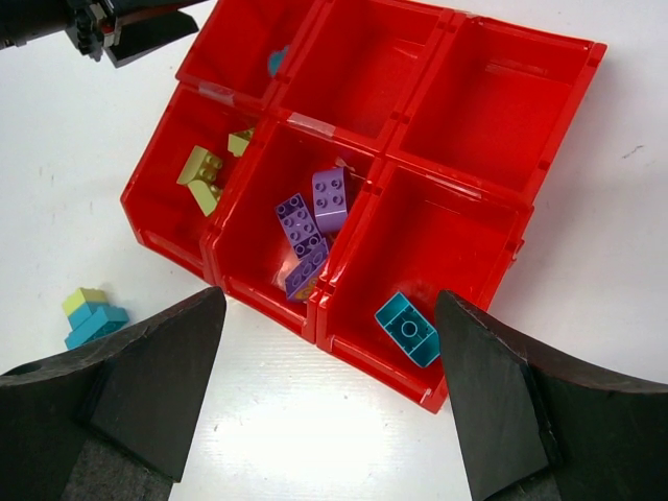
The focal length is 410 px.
Sorting the purple lego at (330, 203) and the small teal brick at (108, 318) by pixel x in descending order, which comes first, the purple lego at (330, 203) or the small teal brick at (108, 318)?
the purple lego

If a sideways scanning beam hits the purple lego at (330, 203) after the small teal brick at (108, 318), is it travelling toward the left or right?
right

